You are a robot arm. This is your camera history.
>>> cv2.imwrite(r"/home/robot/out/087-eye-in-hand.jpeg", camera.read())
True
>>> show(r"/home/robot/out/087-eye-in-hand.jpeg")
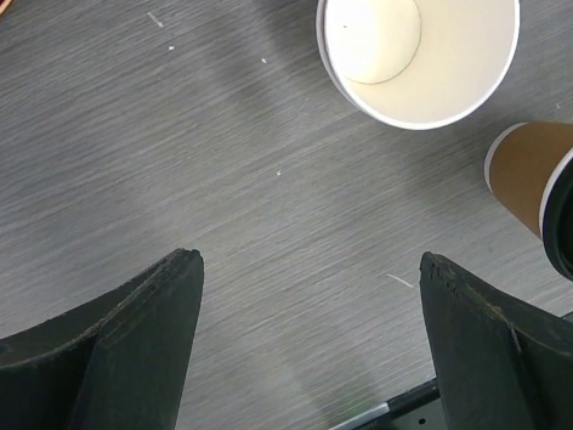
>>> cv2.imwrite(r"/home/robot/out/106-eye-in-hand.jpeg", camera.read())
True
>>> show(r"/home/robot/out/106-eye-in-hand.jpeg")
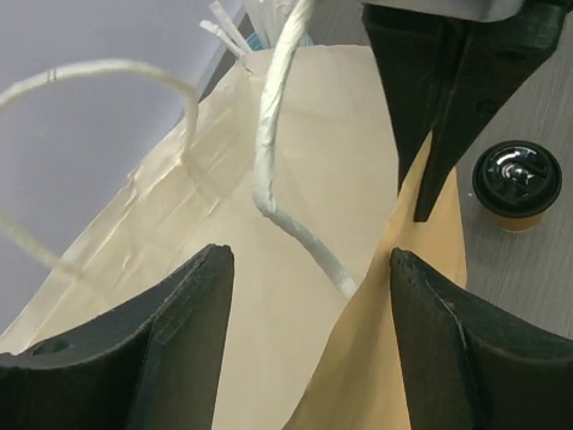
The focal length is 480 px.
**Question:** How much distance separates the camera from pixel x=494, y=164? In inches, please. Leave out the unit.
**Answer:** 19.3

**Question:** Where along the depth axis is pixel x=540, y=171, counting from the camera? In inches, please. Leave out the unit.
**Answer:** 18.4

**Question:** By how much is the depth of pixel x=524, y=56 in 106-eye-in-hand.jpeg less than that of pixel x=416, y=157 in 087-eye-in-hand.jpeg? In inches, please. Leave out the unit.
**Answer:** 7.8

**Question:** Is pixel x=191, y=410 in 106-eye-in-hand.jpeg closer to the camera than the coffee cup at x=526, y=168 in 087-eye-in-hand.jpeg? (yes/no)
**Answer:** Yes.

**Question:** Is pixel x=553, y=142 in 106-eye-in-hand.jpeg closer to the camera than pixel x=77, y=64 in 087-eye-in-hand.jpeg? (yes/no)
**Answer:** No.

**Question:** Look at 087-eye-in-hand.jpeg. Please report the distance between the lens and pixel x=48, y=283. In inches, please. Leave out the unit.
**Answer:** 13.1

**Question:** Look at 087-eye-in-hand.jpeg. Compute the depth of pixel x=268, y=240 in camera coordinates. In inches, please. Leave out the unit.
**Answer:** 13.2

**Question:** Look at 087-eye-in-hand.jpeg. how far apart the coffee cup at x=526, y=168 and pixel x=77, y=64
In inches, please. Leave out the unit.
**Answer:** 10.8

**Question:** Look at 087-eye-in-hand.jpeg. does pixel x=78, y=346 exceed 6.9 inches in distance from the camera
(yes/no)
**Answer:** No.

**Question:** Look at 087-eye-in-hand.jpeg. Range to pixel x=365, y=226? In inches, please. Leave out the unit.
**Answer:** 13.4

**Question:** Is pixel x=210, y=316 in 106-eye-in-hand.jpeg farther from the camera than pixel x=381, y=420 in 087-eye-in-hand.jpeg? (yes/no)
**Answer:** No.

